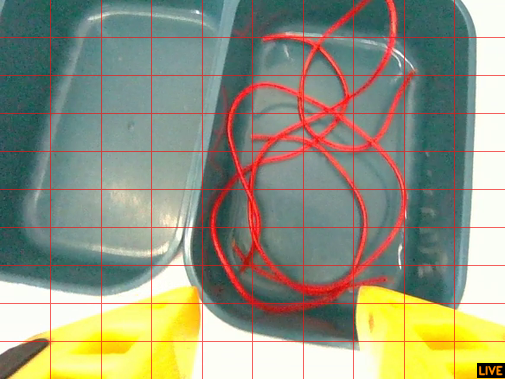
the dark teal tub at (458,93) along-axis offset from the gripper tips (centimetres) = 15.4
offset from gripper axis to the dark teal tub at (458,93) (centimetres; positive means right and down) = 12.0, -2.4
